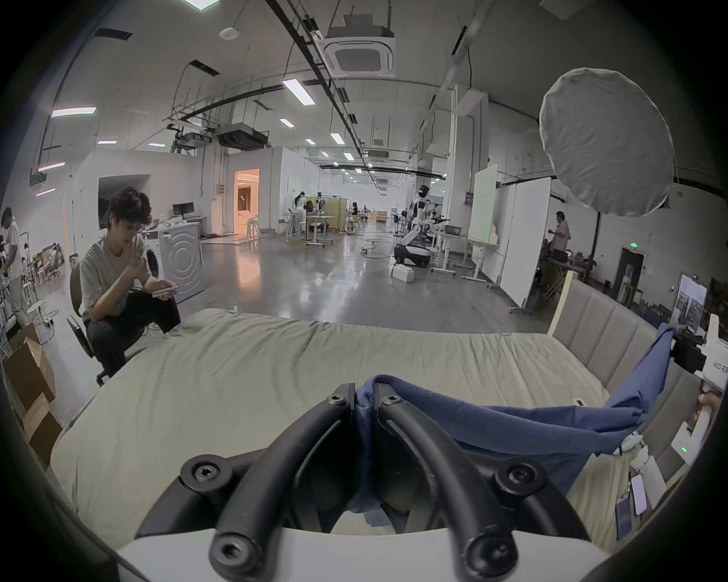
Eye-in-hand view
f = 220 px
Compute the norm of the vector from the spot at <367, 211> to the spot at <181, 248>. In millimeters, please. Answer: About 5702mm.
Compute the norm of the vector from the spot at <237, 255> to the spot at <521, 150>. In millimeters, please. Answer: About 8598mm.
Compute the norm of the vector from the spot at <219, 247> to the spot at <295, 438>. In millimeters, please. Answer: About 5886mm.
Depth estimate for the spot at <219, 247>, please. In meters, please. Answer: About 4.570m.
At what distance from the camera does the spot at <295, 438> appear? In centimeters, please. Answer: About 6.1cm.
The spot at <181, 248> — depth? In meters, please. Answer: About 1.751m.
